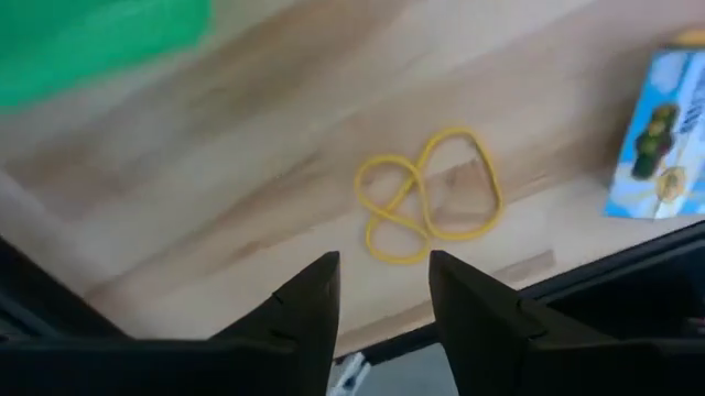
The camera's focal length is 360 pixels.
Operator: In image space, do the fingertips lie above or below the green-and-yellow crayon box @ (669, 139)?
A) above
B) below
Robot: B
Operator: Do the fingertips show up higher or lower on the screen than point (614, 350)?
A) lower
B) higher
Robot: B
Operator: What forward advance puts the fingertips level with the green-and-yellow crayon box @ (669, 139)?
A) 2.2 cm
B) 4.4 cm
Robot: B
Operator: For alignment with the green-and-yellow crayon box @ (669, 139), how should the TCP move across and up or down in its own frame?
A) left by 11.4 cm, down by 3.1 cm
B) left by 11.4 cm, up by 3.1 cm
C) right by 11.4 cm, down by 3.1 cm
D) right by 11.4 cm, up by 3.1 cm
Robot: D
